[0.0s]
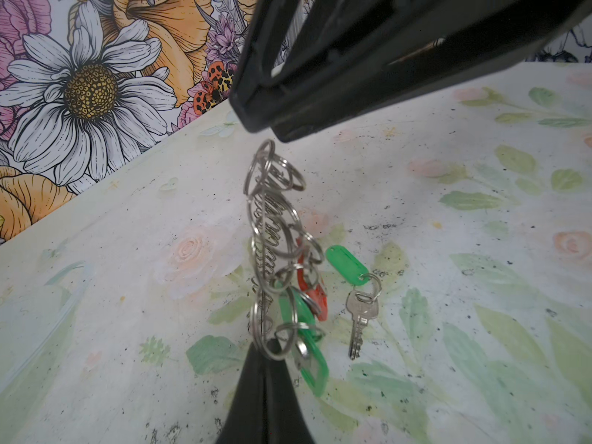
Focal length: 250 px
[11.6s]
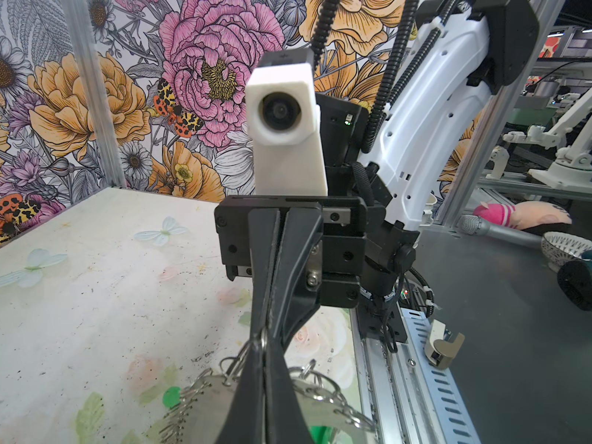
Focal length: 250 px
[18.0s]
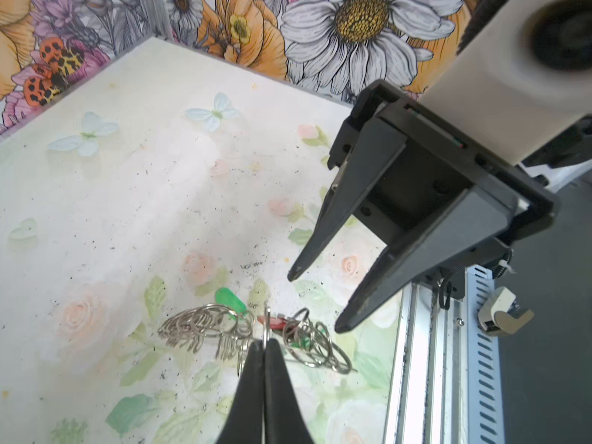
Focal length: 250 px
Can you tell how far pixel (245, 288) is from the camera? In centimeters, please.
roughly 34.2 cm

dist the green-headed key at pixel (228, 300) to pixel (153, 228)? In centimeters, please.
roughly 15.6 cm

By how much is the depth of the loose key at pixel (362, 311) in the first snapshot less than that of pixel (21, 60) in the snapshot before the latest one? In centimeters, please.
23.9 cm

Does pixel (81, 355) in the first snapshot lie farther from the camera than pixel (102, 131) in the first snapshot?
nope

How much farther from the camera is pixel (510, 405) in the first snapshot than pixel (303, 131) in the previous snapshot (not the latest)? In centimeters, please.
4.7 cm

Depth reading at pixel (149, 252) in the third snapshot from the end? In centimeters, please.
roughly 30.8 cm

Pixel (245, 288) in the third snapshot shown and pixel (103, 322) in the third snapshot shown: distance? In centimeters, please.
roughly 18.1 cm

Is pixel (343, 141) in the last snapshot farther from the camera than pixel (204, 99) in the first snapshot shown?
nope

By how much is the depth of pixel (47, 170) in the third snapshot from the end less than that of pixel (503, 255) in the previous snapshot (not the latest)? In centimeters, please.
23.6 cm

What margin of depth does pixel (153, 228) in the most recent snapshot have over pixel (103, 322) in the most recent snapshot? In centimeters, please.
roughly 6.9 cm

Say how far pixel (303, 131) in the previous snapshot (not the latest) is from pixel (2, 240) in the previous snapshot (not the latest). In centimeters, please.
roughly 74.8 cm

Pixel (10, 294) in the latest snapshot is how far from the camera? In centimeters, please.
roughly 27.7 cm

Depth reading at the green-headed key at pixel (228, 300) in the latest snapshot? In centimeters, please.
roughly 33.0 cm

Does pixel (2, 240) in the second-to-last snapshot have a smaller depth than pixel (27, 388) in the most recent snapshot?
nope

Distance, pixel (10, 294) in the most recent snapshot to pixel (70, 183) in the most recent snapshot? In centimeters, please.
roughly 17.0 cm

